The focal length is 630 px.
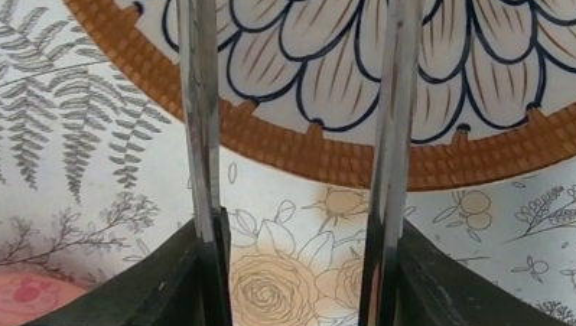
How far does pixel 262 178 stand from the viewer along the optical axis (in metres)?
0.23

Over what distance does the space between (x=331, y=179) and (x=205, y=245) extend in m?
0.07

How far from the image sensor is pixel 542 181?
213 millimetres

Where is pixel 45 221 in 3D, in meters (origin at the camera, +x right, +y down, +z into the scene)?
(-0.096, 0.023, 0.251)

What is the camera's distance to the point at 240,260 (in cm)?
24.6

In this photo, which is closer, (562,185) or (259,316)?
(562,185)

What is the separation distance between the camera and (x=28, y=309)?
0.23 meters

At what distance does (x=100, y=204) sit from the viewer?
243mm

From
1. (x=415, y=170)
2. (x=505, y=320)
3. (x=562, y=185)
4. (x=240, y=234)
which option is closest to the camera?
(x=505, y=320)

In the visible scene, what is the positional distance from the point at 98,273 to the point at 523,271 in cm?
16.7

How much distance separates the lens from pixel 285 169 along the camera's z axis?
0.18m

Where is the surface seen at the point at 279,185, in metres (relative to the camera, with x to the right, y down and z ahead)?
(-0.003, 0.008, 0.228)

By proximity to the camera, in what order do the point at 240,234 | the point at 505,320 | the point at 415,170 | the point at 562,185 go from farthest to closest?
the point at 240,234 → the point at 562,185 → the point at 415,170 → the point at 505,320

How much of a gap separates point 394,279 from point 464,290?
19 mm

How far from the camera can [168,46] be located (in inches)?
7.12

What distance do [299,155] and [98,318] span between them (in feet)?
0.35

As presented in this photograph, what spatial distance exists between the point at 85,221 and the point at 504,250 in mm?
160

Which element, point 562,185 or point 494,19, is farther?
point 562,185

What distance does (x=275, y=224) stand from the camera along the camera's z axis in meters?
0.24

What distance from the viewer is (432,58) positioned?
0.609 feet

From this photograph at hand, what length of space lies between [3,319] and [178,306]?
0.17 meters

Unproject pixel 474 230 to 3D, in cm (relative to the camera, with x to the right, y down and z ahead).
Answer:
(6.7, 2.4, 22.5)

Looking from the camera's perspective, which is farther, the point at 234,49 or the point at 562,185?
the point at 562,185
